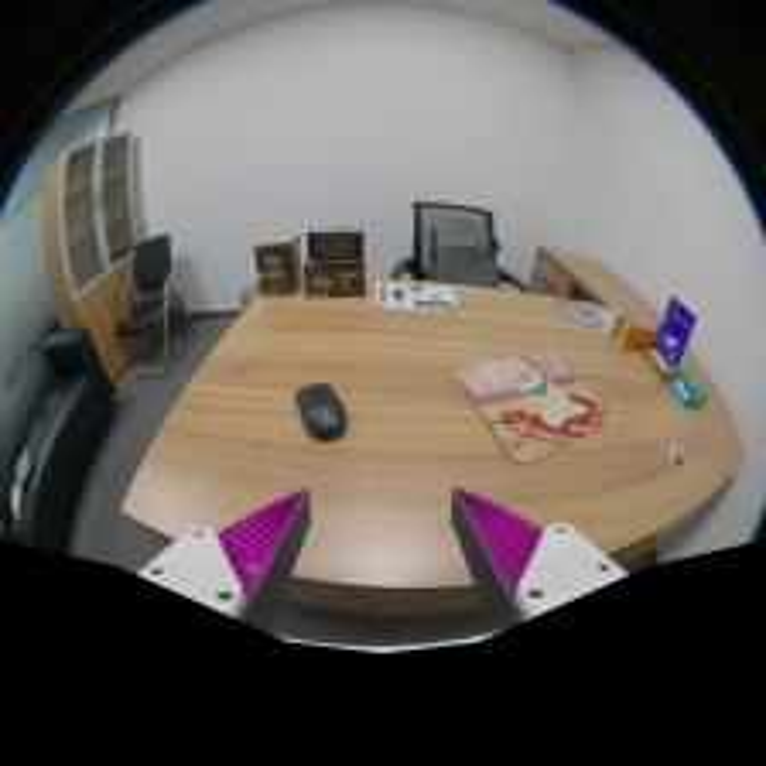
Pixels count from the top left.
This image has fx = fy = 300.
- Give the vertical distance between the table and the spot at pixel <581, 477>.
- It's 0.000 m up.
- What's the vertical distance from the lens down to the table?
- The camera is at 0.322 m.
